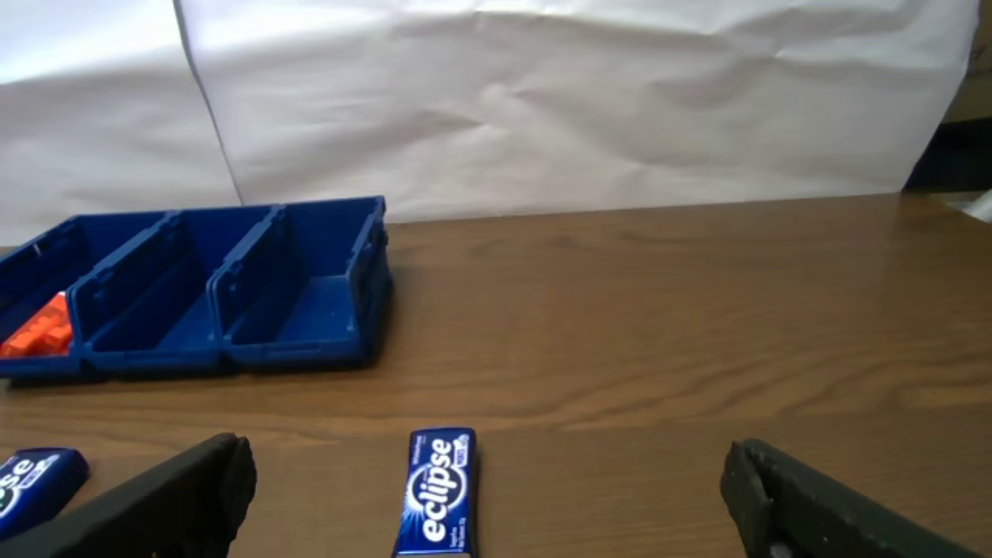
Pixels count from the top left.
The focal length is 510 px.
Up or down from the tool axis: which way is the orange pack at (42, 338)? down
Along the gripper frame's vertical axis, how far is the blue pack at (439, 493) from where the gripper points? down 142 mm
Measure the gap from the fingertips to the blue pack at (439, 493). approximately 178 mm
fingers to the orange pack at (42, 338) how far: approximately 440 mm
